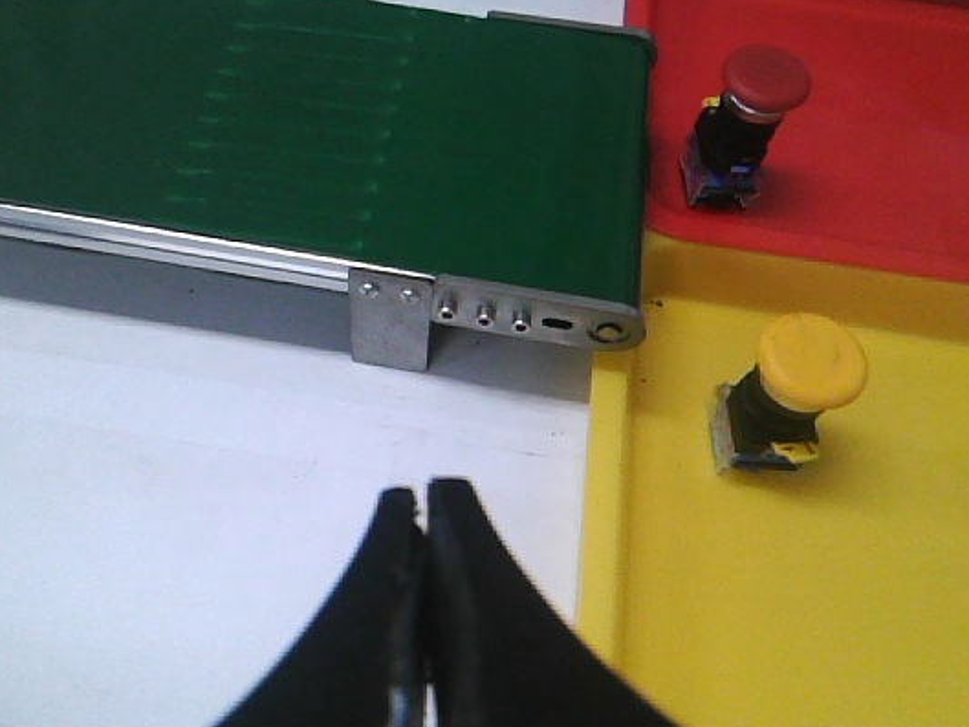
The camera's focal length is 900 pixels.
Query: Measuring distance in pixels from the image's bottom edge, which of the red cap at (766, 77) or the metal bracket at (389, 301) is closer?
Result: the metal bracket
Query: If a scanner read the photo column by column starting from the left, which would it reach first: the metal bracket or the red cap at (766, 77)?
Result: the metal bracket
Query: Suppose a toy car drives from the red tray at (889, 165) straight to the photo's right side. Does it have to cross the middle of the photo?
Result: no
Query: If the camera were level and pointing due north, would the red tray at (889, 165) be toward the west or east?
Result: east
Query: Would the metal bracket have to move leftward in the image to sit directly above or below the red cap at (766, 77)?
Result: no
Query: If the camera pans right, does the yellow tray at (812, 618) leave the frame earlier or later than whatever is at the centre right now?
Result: later
